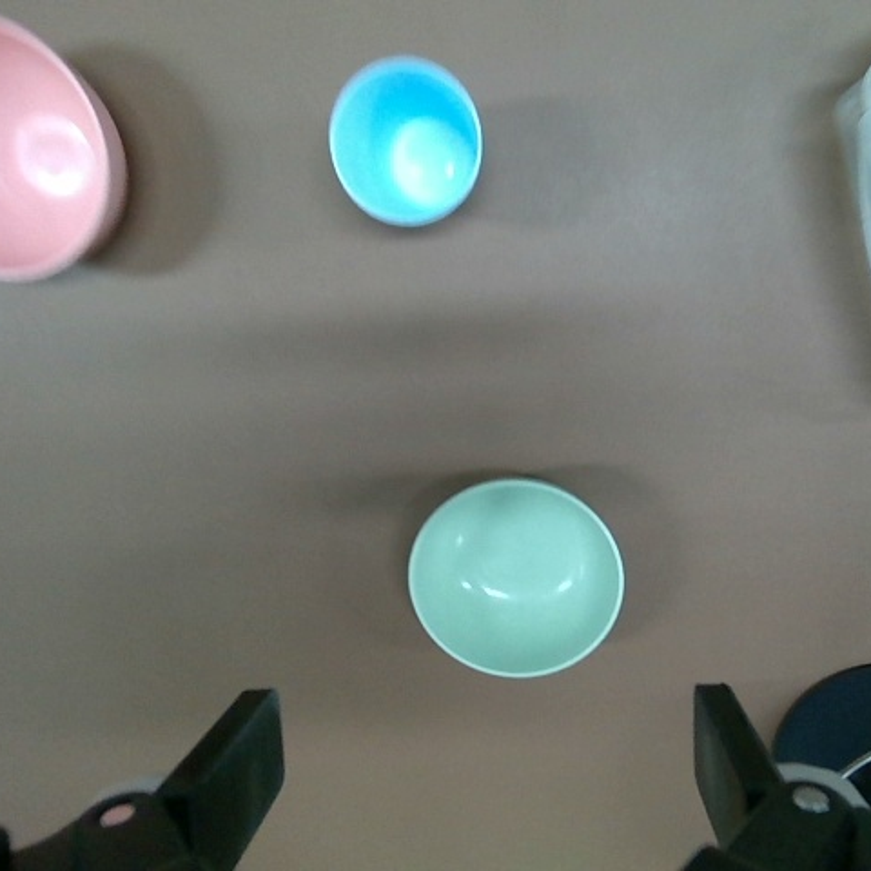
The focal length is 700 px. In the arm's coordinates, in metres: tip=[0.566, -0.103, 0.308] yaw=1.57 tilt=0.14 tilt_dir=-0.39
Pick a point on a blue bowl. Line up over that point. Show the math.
Blue bowl: pixel (405, 118)
Spot straight below the gripper: (540, 413)
Offset right in the picture ≈ -0.077 m
Offset up in the picture ≈ 0.179 m
Picture right, in the arm's axes = (cos(yaw), sin(yaw)) = (cos(1.57), sin(1.57)) = (0.001, 1.000)
Picture up, in the arm's axes = (-sin(yaw), cos(yaw)) = (-1.000, 0.001)
Move = offset right * picture right + offset up * picture up = -0.077 * (0.001, 1.000) + 0.179 * (-1.000, 0.001) = (-0.179, -0.077) m
Target = tip + move = (0.566, -0.103) + (-0.179, -0.077) = (0.387, -0.180) m
Distance to move = sqrt((-0.179)^2 + (-0.077)^2) = 0.195 m
Lined up before moving (within 0.02 m)? 0.195 >= 0.02, so no
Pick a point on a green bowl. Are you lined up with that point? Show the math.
Green bowl: pixel (518, 572)
Spot straight below the gripper: (540, 413)
Offset right in the picture ≈ -0.016 m
Offset up in the picture ≈ -0.112 m
Picture right, in the arm's axes = (cos(yaw), sin(yaw)) = (cos(1.57), sin(1.57)) = (0.001, 1.000)
Picture up, in the arm's axes = (-sin(yaw), cos(yaw)) = (-1.000, 0.001)
Move = offset right * picture right + offset up * picture up = -0.016 * (0.001, 1.000) + (-0.112) * (-1.000, 0.001) = (0.112, -0.016) m
Target = tip + move = (0.566, -0.103) + (0.112, -0.016) = (0.678, -0.119) m
Distance to move = sqrt(0.112^2 + (-0.016)^2) = 0.113 m
Lined up (within 0.02 m)? 0.113 >= 0.02, so no
